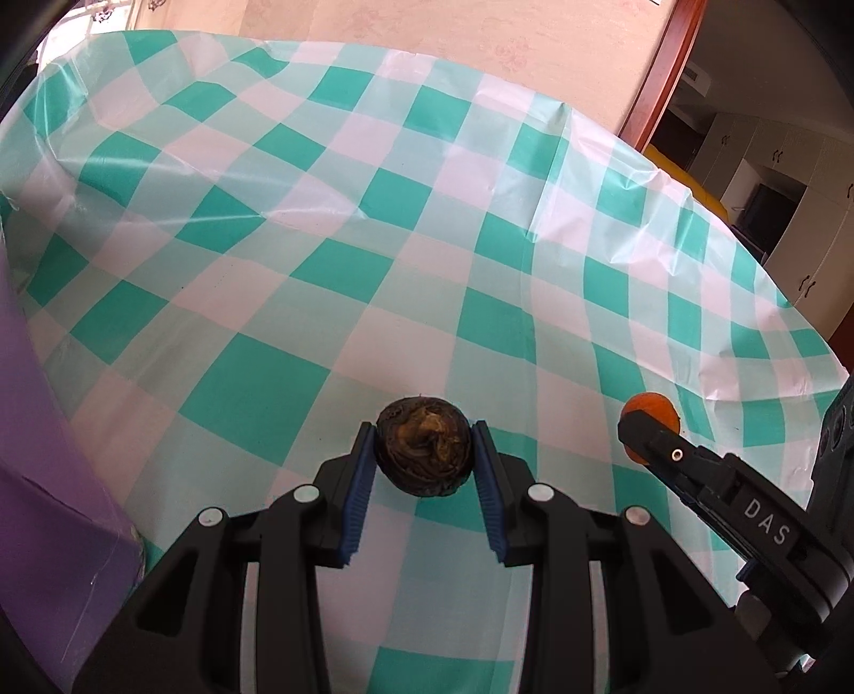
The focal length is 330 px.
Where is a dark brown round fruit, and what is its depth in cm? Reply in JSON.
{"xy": [422, 444], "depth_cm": 10.7}
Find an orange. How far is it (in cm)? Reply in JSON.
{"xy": [656, 405], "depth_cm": 13.9}
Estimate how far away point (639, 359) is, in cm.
26.0
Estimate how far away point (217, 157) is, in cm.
18.7
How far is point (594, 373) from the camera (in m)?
0.23
